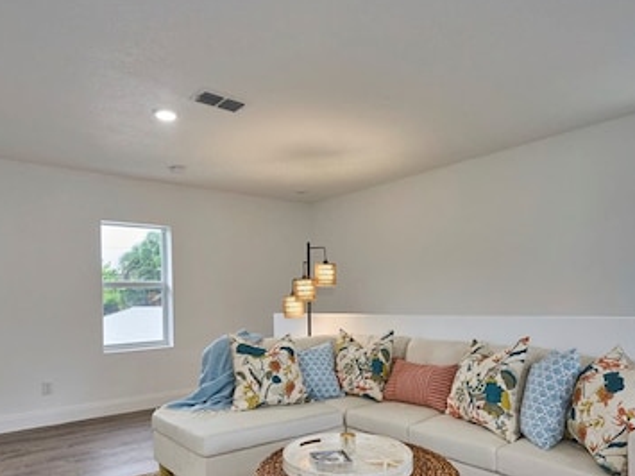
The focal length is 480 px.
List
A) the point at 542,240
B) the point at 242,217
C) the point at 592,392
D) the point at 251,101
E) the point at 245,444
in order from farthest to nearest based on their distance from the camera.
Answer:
the point at 242,217 > the point at 542,240 > the point at 251,101 > the point at 245,444 > the point at 592,392

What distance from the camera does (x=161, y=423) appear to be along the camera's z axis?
2.88 metres

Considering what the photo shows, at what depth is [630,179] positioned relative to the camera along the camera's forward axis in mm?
3536

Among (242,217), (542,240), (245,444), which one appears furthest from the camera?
(242,217)

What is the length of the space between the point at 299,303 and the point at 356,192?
208cm

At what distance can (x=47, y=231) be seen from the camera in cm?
464

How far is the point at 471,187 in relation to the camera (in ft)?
15.1

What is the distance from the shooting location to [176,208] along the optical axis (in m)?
5.47

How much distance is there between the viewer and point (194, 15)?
7.42 ft

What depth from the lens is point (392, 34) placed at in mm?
2436

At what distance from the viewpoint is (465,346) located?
3109 millimetres

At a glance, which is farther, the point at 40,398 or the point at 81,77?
the point at 40,398

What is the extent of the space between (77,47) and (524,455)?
2.95m

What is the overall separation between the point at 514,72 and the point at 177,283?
3994 mm

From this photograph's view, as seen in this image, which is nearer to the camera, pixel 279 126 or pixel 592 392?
pixel 592 392

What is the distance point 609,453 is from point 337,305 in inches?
169

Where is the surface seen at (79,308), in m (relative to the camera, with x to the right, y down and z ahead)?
(-2.35, 0.71, 4.74)

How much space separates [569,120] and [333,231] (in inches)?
125

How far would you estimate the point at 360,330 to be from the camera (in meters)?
3.98

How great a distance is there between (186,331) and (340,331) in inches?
93.2

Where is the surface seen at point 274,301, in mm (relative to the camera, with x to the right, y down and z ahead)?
(-556, 842, 6206)

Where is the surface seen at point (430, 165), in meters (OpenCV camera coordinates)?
(1.10, -0.69, 4.79)

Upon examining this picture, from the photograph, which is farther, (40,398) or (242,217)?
(242,217)
